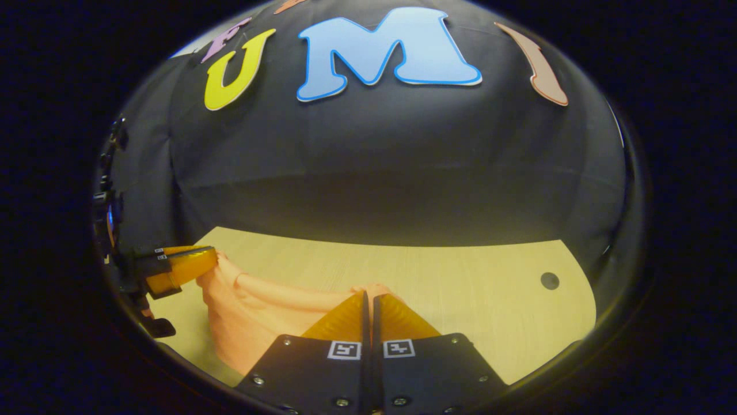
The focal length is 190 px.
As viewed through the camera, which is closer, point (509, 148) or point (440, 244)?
point (509, 148)

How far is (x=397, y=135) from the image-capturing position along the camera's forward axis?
0.292 meters

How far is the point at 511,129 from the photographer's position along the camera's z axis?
22.9 cm

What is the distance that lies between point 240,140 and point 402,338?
0.553m

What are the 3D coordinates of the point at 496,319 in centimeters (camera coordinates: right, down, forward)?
(19.3, 18.5, 18.3)

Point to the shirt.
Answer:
[259,314]

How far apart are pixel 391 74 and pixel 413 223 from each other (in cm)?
33.4

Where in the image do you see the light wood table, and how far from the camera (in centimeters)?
(471, 287), 25.5 centimeters

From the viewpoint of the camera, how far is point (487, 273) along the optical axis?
0.276 m

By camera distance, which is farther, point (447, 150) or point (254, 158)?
point (254, 158)

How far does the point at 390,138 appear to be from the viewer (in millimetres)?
297

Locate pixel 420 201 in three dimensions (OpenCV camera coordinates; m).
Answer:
(0.097, -0.023, 0.341)

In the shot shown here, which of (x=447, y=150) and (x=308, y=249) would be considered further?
(x=308, y=249)

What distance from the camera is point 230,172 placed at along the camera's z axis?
42.3 cm

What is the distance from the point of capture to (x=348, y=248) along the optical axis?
0.395m

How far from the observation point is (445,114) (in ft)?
0.829

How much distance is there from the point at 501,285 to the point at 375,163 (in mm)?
345

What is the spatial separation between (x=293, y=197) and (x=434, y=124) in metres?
0.346

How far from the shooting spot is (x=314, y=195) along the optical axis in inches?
15.25
